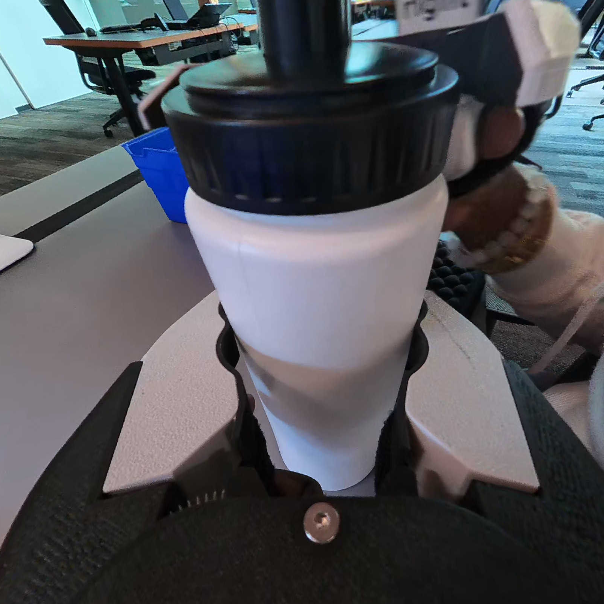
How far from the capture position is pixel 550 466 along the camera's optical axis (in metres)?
0.055

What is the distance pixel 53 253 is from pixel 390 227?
1.601ft

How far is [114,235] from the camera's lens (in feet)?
1.443

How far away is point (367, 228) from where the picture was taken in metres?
0.062

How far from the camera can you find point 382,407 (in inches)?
4.61

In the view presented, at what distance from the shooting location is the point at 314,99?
0.164ft

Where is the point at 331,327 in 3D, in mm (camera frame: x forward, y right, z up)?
(77, 8, -7)

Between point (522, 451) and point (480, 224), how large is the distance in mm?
167

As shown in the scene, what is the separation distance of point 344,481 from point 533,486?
4.93 inches

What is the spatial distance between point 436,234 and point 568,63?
4.1 centimetres

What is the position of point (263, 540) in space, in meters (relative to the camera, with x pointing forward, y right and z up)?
(0.046, -0.006, -0.037)

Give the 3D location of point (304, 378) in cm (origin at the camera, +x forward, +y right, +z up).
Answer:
(9.4, 0.2, -2.4)

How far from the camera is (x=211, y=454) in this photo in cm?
6.5

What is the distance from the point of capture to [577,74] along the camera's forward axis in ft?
11.873

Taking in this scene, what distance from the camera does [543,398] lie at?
0.228 ft

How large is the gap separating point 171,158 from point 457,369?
384 millimetres

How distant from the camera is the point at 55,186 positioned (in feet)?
1.883
